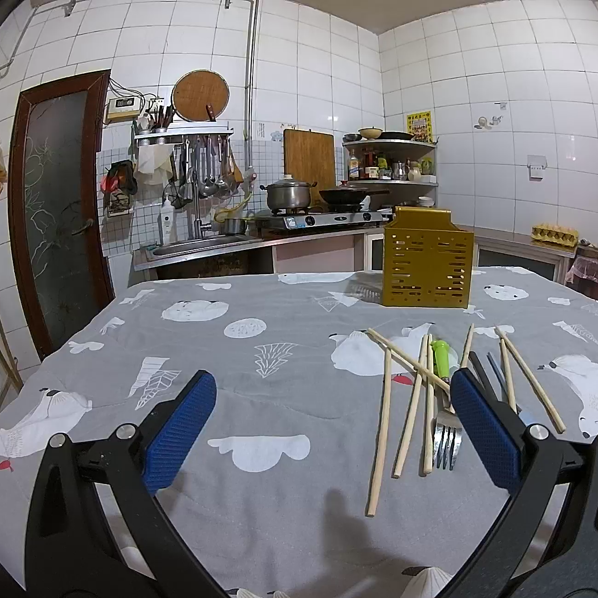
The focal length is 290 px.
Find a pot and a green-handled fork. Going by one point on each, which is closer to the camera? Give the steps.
Pot: at (288, 196), depth ~ 145.7 cm
Green-handled fork: at (446, 437), depth ~ 19.3 cm
Depths: 19.3 < 145.7
Closer: green-handled fork
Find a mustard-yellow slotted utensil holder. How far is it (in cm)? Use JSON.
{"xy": [427, 258], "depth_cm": 44.3}
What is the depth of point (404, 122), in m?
2.129
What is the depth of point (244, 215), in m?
1.694
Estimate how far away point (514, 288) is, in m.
0.547
